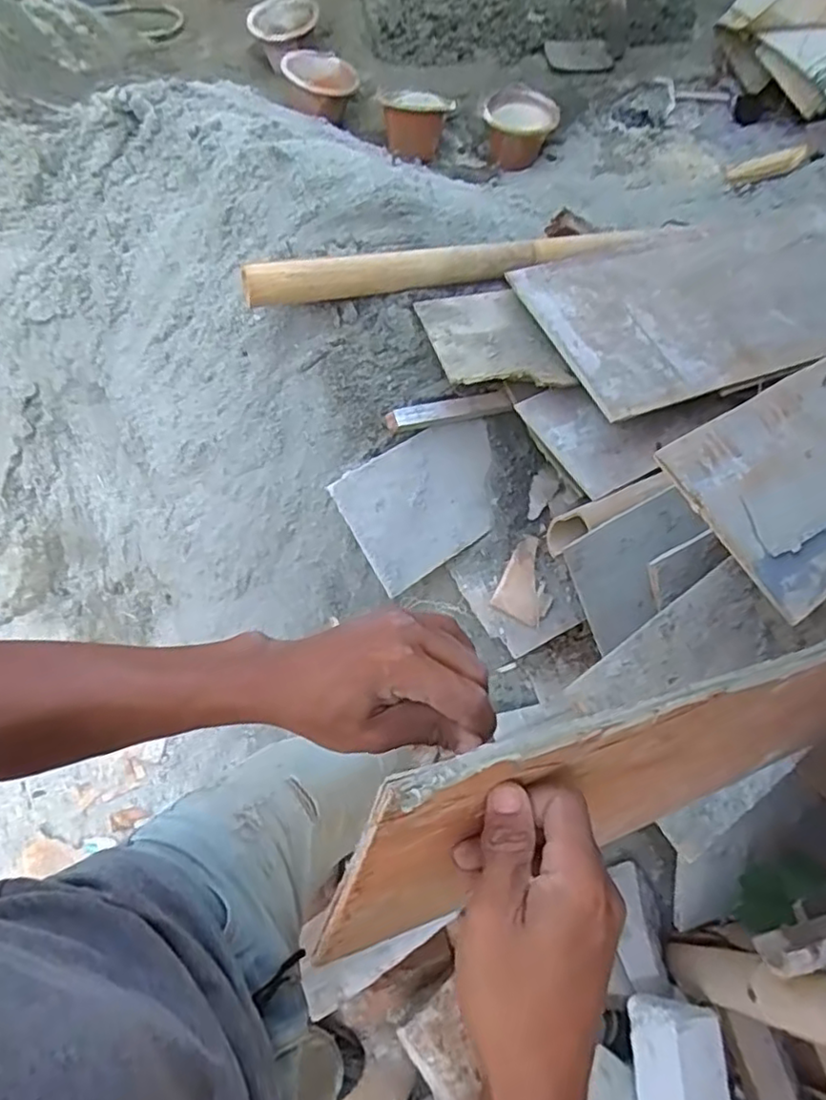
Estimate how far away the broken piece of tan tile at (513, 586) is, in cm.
116.7
